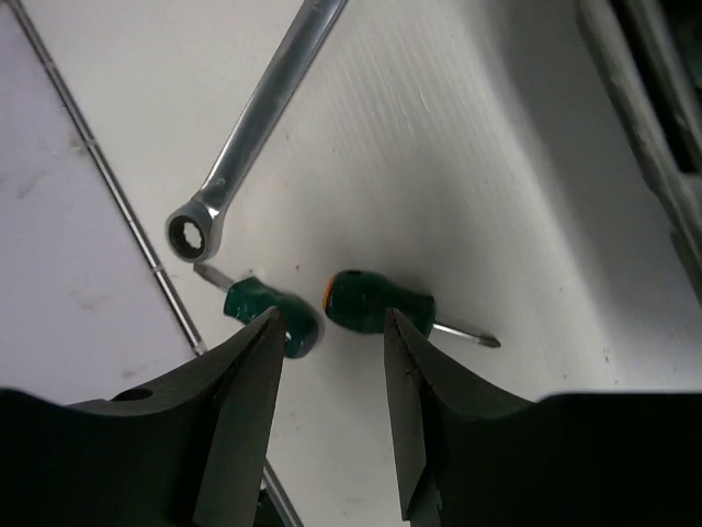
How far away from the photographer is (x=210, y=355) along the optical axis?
10.0 cm

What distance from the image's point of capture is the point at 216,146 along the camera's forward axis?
0.845ft

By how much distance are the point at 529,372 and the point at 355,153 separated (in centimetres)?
15.4

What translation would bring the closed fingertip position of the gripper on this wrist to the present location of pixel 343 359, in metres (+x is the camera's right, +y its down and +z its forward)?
(0.001, 0.041, 0.127)

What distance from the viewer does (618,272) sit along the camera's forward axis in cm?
20.7

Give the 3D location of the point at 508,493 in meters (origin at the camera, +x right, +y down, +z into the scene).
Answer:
(0.016, 0.023, 0.043)

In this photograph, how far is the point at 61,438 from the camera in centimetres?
4.1

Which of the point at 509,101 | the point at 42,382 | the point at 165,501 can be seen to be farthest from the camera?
the point at 42,382

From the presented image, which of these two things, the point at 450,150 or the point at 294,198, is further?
the point at 294,198

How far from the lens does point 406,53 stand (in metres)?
0.206

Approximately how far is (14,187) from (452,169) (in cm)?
32.6

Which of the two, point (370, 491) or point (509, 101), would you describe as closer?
point (509, 101)

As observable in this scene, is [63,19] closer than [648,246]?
No

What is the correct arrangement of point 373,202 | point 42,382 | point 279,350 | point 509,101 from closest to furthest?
point 279,350, point 509,101, point 373,202, point 42,382

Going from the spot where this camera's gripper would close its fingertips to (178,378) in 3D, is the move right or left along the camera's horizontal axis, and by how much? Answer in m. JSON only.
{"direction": "left", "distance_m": 0.028}

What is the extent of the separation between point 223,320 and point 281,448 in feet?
0.356

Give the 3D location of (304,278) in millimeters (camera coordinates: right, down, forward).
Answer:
(-29, 5, 267)

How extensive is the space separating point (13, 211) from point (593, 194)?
402 millimetres

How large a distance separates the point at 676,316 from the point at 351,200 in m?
0.172

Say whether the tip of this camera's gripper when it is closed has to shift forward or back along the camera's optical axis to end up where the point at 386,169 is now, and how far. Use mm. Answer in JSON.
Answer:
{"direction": "forward", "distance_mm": 79}

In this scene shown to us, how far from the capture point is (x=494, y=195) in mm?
214

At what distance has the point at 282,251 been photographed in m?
0.266

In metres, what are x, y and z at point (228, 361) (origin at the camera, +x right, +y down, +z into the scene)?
(-0.027, 0.020, 0.095)

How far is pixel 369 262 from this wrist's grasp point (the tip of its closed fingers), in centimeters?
10.3

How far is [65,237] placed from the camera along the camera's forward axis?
1.061ft

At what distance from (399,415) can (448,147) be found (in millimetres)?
151

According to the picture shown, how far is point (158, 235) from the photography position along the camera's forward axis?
0.295 metres
